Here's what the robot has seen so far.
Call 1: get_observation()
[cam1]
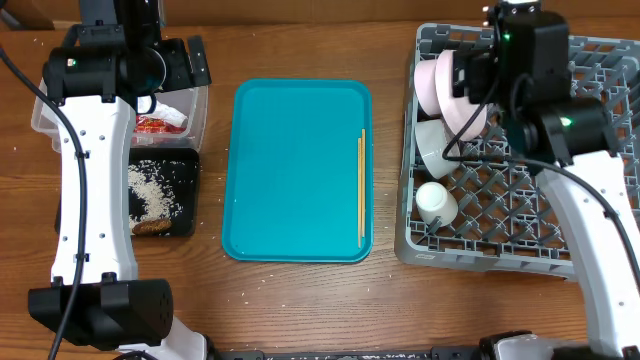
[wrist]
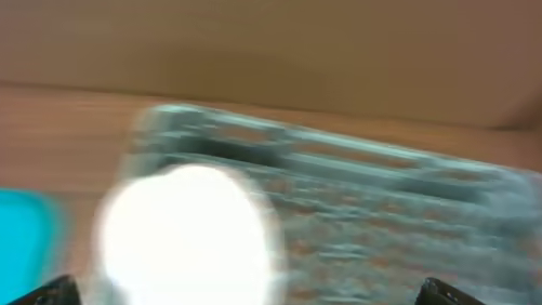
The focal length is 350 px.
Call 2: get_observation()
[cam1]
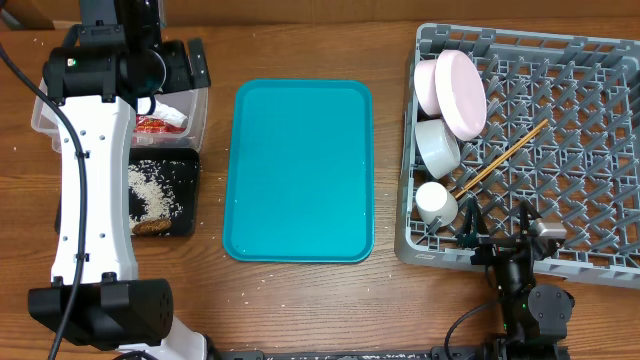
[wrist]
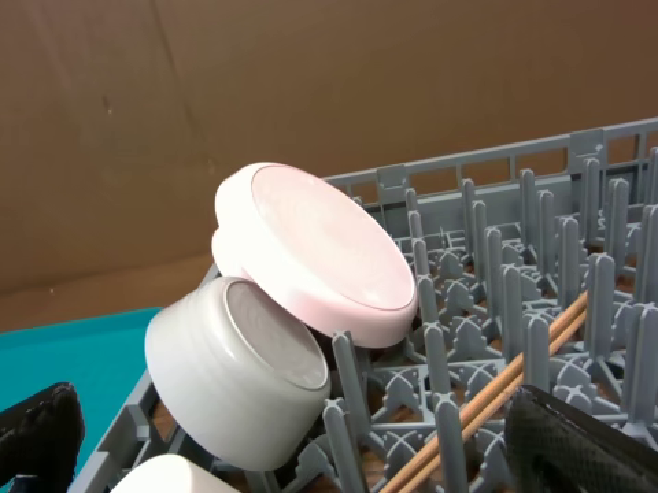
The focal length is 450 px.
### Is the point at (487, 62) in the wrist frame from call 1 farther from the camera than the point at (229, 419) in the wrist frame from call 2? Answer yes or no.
Yes.

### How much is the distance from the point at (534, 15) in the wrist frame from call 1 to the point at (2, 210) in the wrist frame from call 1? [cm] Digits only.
64.5

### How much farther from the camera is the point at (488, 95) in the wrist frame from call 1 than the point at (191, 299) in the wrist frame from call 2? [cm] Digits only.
27.6

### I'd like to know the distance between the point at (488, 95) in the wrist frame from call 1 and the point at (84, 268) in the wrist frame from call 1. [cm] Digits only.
58.6

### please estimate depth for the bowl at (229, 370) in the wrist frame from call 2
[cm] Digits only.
22.7

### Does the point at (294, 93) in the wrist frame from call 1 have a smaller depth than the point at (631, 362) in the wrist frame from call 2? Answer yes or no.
No.

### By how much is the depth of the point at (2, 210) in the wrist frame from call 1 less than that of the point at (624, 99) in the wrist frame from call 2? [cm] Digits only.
17.4

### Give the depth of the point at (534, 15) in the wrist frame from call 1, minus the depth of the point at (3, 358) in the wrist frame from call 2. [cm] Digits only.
-7.7

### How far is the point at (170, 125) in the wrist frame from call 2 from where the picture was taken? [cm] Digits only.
55.7

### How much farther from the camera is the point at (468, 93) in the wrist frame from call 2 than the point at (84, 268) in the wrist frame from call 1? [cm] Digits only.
18.1

